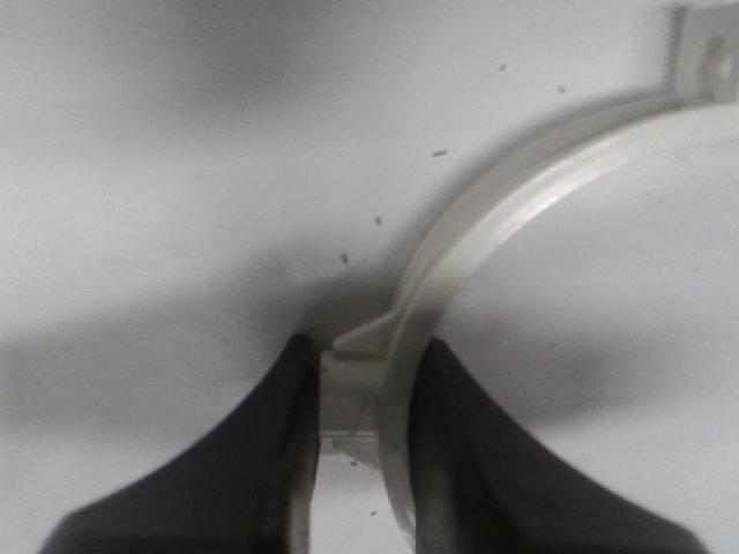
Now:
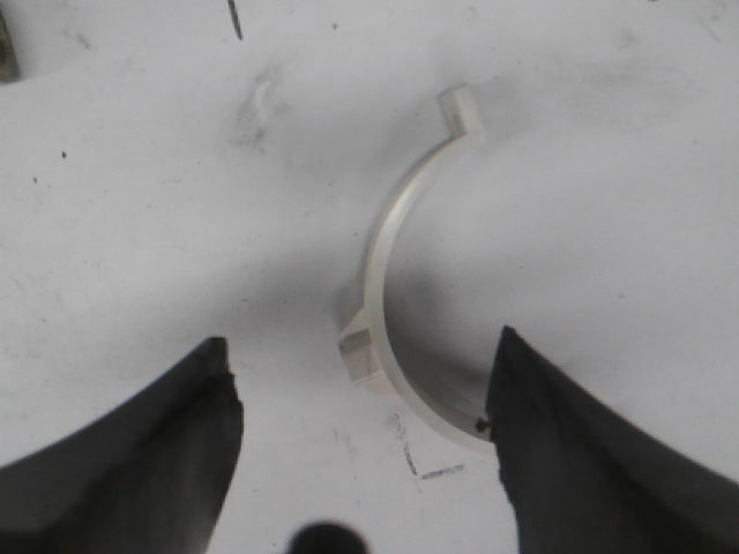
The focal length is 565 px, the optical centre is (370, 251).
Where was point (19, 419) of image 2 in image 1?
[722, 200]
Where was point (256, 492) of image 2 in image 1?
out of view
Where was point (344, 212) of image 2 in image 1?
out of view
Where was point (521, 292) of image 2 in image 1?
out of view
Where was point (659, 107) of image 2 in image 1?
out of view
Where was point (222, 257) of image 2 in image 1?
out of view
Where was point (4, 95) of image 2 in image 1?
out of view
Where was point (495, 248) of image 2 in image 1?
out of view
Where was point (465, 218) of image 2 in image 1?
out of view
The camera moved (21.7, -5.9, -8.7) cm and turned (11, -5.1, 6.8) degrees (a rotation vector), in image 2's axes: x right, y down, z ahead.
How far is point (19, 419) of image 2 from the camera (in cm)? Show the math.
Same point in image 1: (722, 200)
Lens distortion: small
Corrected for the turn = (722, 200) rotated by (-11, 5.1, -6.8) degrees = (791, 262)
Shift in x = 791 - 19 = 772 px
Pixels from centre = 791 - 370 = 421 px
Depth = (focal length * move right - pixels from centre * move ahead) / shift = (565 * 21.7 - 421 * (-8.7)) / 772 = (12260.5 - (-3662.7)) / 772 = 15923.2 / 772 = 20.6 cm
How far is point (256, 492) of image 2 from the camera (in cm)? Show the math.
Same point in image 1: out of view, so can't triangulate
Estimated depth: about 21.6 cm
